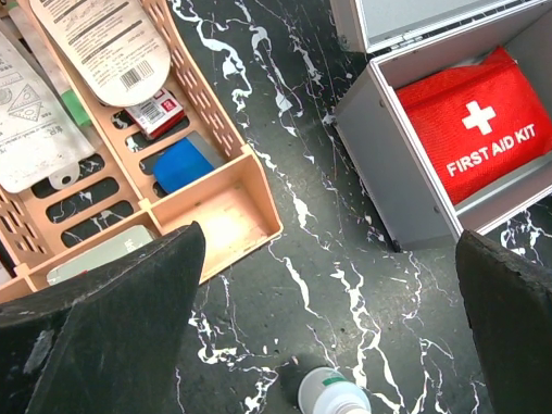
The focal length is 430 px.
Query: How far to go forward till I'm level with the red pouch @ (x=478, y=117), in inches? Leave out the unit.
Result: 10.1
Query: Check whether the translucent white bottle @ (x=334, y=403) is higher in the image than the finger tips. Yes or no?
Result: no
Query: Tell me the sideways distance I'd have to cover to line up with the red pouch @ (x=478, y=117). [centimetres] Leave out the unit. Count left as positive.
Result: -15.2
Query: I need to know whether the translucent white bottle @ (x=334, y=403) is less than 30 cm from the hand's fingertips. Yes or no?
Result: yes
